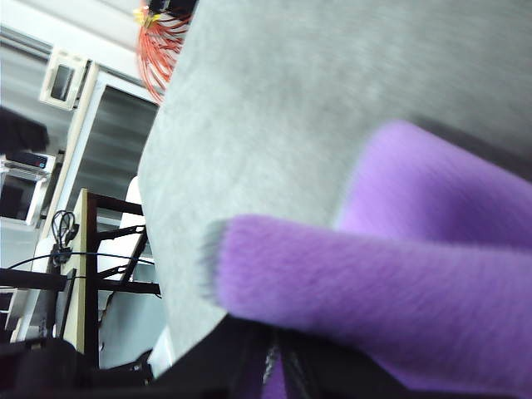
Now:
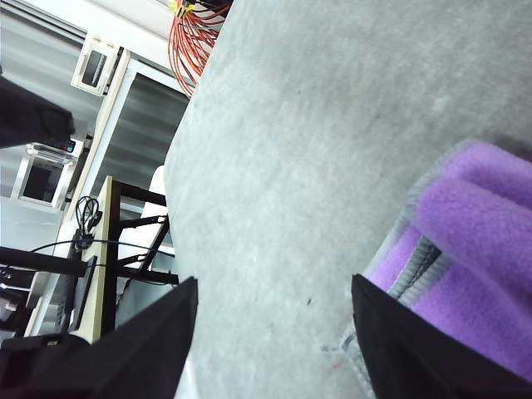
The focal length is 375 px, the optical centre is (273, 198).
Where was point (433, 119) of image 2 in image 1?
[369, 106]
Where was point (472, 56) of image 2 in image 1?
[397, 50]
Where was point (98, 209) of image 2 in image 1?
[74, 222]
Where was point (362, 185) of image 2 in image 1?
[315, 170]
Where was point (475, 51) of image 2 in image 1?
[399, 45]
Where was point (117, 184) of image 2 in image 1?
[92, 196]
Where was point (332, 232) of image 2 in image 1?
[292, 215]
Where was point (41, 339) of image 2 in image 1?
[24, 345]
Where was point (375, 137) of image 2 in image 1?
[324, 127]
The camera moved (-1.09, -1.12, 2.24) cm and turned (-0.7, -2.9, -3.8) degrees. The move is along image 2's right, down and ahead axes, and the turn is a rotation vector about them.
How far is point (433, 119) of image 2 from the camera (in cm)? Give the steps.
Match in image 1: (369, 106)
Lens distortion: small
Without the rotation = (369, 106) rotated by (0.7, 2.9, 3.8) degrees = (396, 107)
Shift in x = 396 - 433 = -37 px
Pixels from centre = 396 - 273 = 123 px
Depth = (focal length × move right - pixels from centre × move ahead) / shift = (375 × (-1.09) - 123 × 2.24) / (-37) = (-408.75 - 275.52) / (-37) = -684.27 / (-37) = 18.5 cm
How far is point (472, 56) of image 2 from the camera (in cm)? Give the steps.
Match in image 1: (397, 50)
Lens distortion: small
Without the rotation = (397, 50) rotated by (0.7, 2.9, 3.8) degrees = (429, 51)
Shift in x = 429 - 472 = -43 px
Pixels from centre = 429 - 273 = 156 px
Depth = (focal length × move right - pixels from centre × move ahead) / shift = (375 × (-1.09) - 156 × 2.24) / (-43) = (-408.75 - 349.44) / (-43) = -758.19 / (-43) = 17.6 cm
